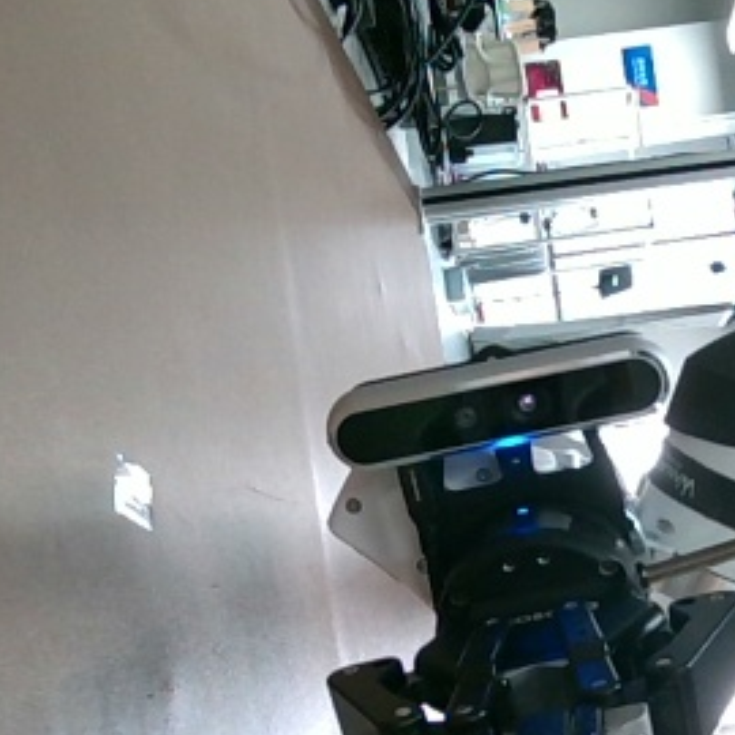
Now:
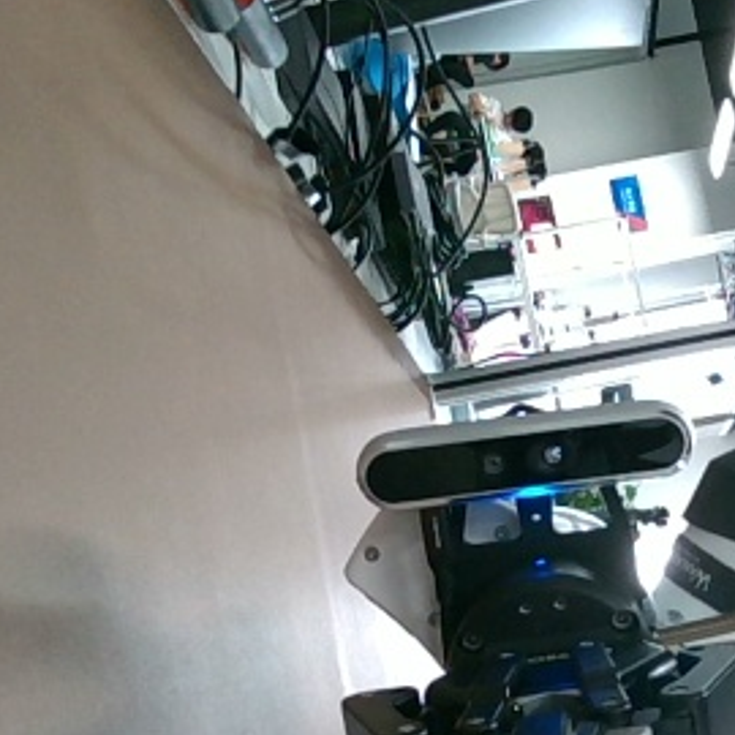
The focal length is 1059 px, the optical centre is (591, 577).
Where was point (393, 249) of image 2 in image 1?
[384, 32]
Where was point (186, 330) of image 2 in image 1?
out of view
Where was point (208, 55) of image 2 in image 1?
out of view
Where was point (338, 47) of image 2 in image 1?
out of view
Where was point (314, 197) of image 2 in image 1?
out of view
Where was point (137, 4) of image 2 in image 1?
out of view
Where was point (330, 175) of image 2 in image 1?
out of view
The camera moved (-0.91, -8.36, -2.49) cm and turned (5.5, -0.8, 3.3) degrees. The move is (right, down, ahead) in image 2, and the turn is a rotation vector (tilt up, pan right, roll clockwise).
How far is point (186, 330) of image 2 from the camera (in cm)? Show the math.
Same point in image 1: out of view, so can't triangulate
Depth by eye ≈ 53.9 cm
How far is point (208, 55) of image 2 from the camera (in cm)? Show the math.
Same point in image 1: out of view, so can't triangulate
Depth by eye ≈ 67.8 cm
